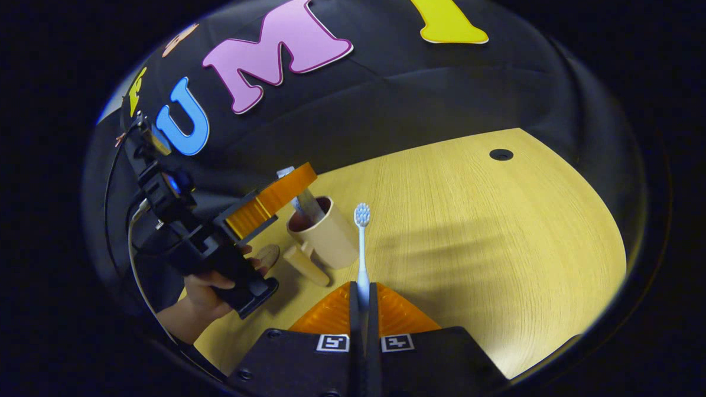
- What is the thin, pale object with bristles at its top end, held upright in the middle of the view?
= It is a toothbrush.
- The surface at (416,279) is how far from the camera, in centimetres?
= 19.7
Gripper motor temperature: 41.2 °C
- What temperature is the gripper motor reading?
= 41.2 °C
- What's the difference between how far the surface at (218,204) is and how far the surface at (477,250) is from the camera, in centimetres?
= 56.9
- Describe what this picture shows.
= A gripper with orange fingers holds a toothbrush over a wooden table, while a second hand-held gripper reaches to a mug, with colorful letters on a black backdrop behind.
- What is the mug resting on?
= The wooden table.
